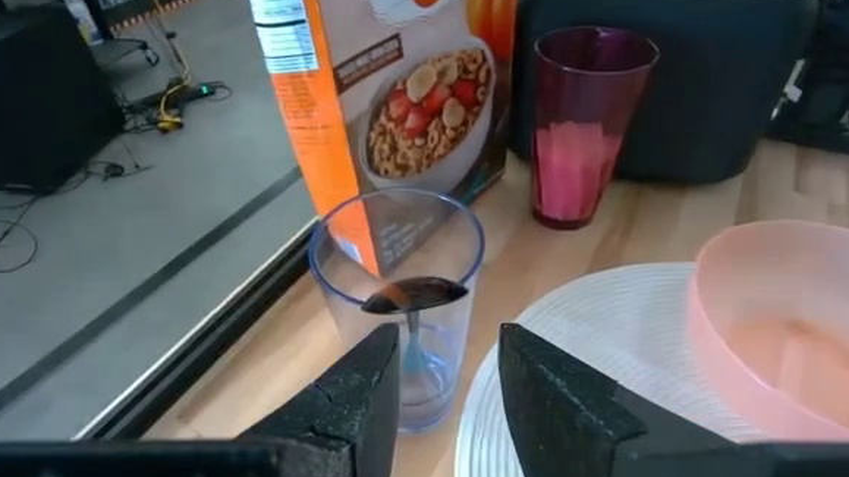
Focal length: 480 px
**Mirror this picture across its vertical midline: is the translucent pink cup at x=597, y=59 now left or right of centre?**
Left

**Starting from the centre of the picture, which direction leads toward the translucent pink cup, right or left?**
Right

